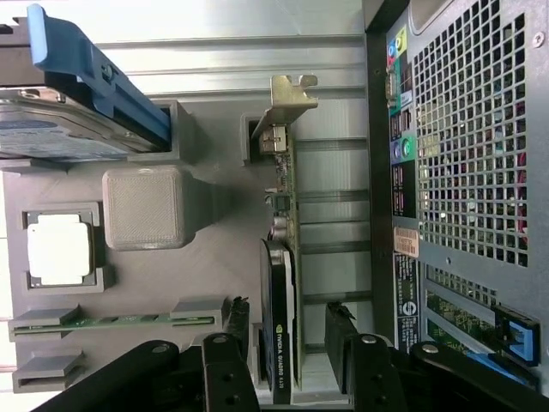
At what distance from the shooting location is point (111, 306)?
0.826ft

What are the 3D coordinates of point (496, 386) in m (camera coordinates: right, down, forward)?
(0.053, 0.042, 0.079)

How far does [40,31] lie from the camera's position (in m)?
0.092

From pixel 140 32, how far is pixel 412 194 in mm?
231

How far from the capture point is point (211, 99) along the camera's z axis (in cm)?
25.8

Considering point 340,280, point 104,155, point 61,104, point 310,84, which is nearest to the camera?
point 61,104

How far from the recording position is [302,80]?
133mm

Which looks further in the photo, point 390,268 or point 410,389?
point 390,268

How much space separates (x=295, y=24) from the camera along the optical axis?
0.258 meters

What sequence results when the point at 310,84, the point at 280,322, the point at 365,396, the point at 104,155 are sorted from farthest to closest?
1. the point at 104,155
2. the point at 280,322
3. the point at 310,84
4. the point at 365,396

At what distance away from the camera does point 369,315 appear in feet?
0.868

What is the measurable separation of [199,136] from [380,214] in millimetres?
146

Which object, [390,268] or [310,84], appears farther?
[390,268]

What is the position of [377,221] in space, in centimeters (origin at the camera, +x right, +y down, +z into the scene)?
(7.6, 0.8, 24.6)

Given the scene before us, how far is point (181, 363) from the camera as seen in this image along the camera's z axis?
0.311ft

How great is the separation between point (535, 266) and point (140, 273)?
237 millimetres

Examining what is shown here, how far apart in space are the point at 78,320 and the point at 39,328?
0.076ft

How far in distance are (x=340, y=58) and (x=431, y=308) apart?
0.643ft

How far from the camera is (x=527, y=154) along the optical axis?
4.69 inches

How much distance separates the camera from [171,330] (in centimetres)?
25.0

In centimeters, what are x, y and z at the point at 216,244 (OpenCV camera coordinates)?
(-4.3, 2.6, 25.6)

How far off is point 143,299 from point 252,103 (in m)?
0.170
